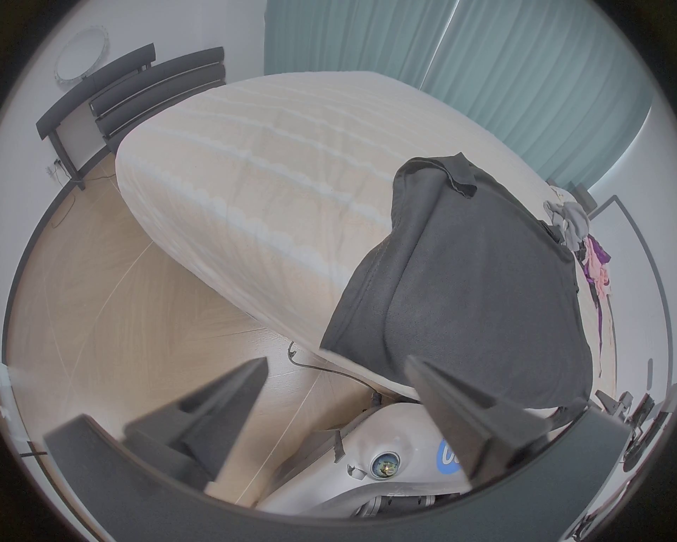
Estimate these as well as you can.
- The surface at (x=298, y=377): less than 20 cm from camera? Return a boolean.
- false
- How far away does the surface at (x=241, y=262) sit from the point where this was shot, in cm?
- ~17.2 cm
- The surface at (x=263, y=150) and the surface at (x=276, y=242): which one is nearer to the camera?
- the surface at (x=276, y=242)
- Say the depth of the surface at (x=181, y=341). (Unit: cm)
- ~41.7 cm
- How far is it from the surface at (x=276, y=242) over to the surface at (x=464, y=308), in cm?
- ~18.4 cm
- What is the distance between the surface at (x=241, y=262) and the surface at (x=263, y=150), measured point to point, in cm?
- ~14.6 cm
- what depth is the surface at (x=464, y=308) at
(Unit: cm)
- ~15.0 cm
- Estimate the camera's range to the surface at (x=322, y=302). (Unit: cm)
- ~15.7 cm
